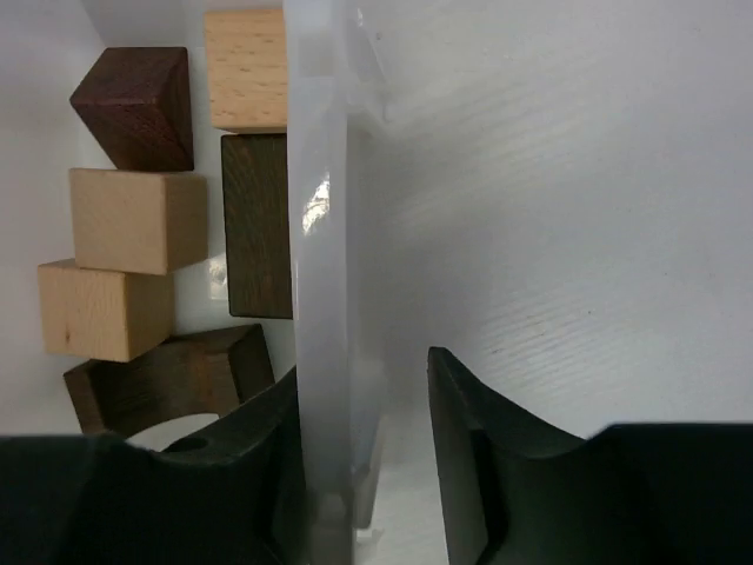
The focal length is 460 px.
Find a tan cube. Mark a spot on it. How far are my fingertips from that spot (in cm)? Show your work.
Where the fingertips would meet: at (381, 345), depth ≈ 14.9 cm
Tan cube: at (139, 223), depth ≈ 14.6 cm
Forward = object depth - fingertip depth = 14.6 - 14.9 = -0.3 cm
Right of the fingertips ≈ -7.7 cm
Down from the fingertips ≈ -3.9 cm
Straight-line distance = √(forward² + right² + down²) = √((-0.3)² + (-7.7)² + (-3.9)²) = 8.6 cm
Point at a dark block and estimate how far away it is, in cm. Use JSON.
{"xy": [132, 100], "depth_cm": 13.9}
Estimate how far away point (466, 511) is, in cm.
8.2
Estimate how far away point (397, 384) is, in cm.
17.5
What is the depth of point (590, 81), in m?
0.148
